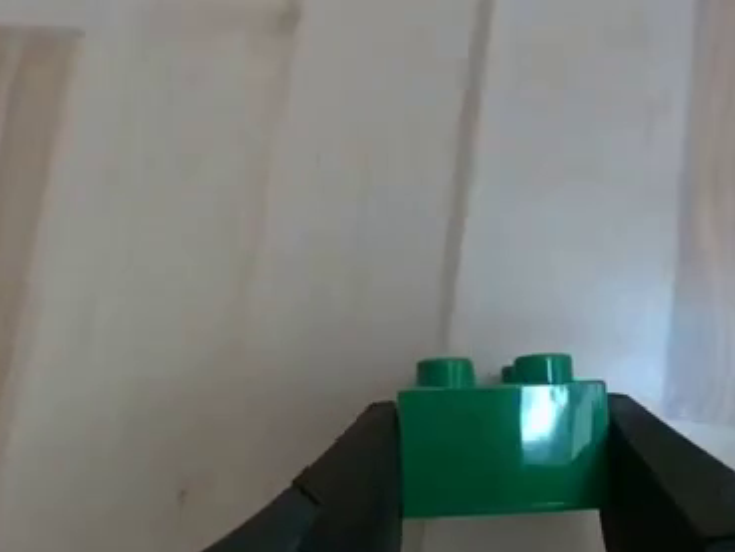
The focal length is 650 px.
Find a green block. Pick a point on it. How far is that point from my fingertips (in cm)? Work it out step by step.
Where the fingertips would meet: at (476, 434), depth ≈ 10.9 cm
Green block: at (504, 439), depth ≈ 9.5 cm
Ahead = object depth - fingertip depth = 9.5 - 10.9 = -1.4 cm
Right of the fingertips ≈ 0.3 cm
Down from the fingertips ≈ -0.2 cm
Total distance = √(ahead² + right² + down²) = √((-1.4)² + 0.3² + (-0.2)²) = 1.4 cm
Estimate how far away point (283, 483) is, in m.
0.129
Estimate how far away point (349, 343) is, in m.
0.133
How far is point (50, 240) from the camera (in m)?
0.142
